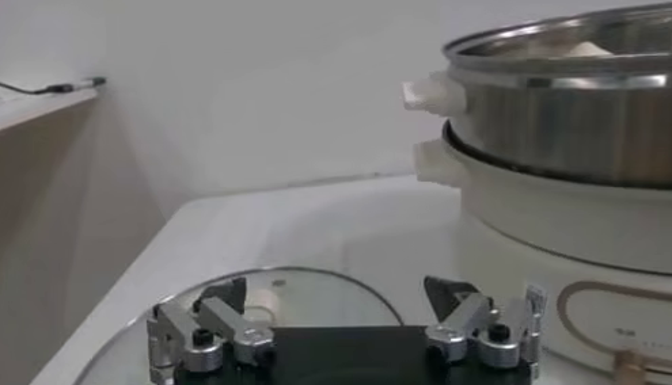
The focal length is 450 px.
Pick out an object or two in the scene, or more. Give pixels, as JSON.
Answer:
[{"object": "lid", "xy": [284, 294]}]

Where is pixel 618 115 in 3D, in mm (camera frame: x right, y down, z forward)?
(150, -41, 243)

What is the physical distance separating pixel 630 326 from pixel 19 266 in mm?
962

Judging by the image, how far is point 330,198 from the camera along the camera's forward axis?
67.4 centimetres

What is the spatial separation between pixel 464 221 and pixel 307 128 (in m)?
0.365

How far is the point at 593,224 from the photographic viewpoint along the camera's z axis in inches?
10.98

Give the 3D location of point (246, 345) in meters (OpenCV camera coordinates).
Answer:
(-0.032, 0.053, 0.156)

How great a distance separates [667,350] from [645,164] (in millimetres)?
123

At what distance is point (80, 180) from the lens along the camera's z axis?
2.474 feet

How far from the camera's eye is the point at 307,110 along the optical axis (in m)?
0.693

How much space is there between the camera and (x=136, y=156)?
2.404 ft

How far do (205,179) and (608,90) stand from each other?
2.044ft

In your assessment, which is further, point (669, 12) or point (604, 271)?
point (669, 12)

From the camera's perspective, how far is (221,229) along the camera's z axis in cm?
62.3

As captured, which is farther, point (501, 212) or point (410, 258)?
point (410, 258)

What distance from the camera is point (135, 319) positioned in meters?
0.457

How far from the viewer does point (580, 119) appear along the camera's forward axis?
0.837ft

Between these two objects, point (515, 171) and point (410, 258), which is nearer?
point (515, 171)
